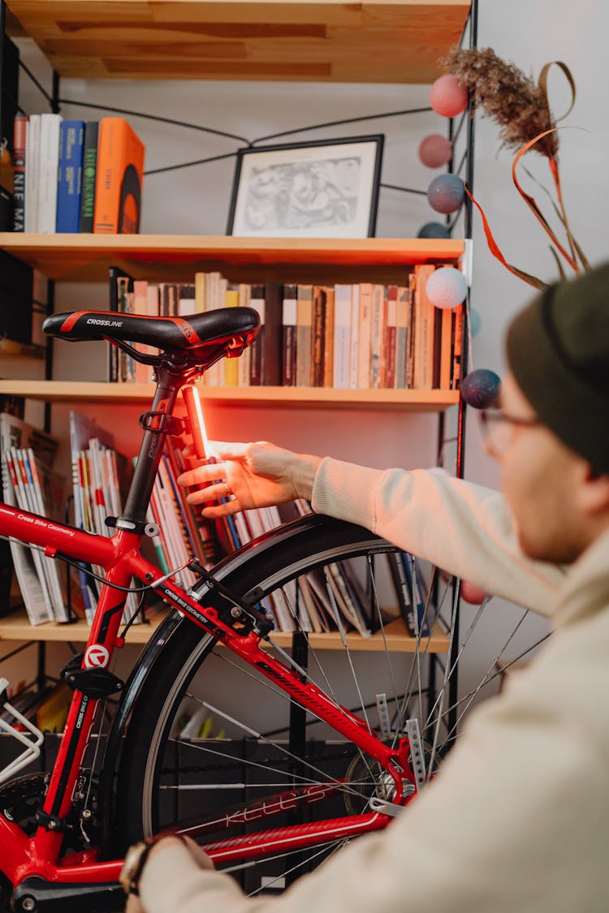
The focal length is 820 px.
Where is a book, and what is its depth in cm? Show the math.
Position in the image: (424, 329)
Opposite edges: (423, 263), (424, 389)
Apparent size = sqrt((424 - 423)^2 + (389 - 263)^2) = 126 px
Real size ≈ 23.0 cm
Distance = focal length * real size / apparent size = 820 * 23.0 / 126 = 149.7 cm
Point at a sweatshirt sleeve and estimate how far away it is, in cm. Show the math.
Position in the image: (440, 527)
Opposite edges: (320, 467), (560, 585)
Apparent size = sqrt((560 - 320)^2 + (585 - 467)^2) = 267 px
Real size ≈ 37.3 cm
Distance = focal length * real size / apparent size = 820 * 37.3 / 267 = 114.6 cm
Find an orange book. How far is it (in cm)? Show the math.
Position in the image: (118, 179)
Opposite edges: (117, 233), (118, 117)
Apparent size = sqrt((118 - 117)^2 + (233 - 117)^2) = 116 px
Real size ≈ 21.5 cm
Distance = focal length * real size / apparent size = 820 * 21.5 / 116 = 152.0 cm
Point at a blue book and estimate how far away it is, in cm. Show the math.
Position in the image: (70, 175)
Opposite edges: (66, 231), (72, 121)
Apparent size = sqrt((72 - 66)^2 + (231 - 121)^2) = 110 px
Real size ≈ 20.5 cm
Distance = focal length * real size / apparent size = 820 * 20.5 / 110 = 152.8 cm
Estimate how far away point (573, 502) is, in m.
0.758
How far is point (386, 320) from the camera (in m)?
1.510
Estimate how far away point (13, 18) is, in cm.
153.8
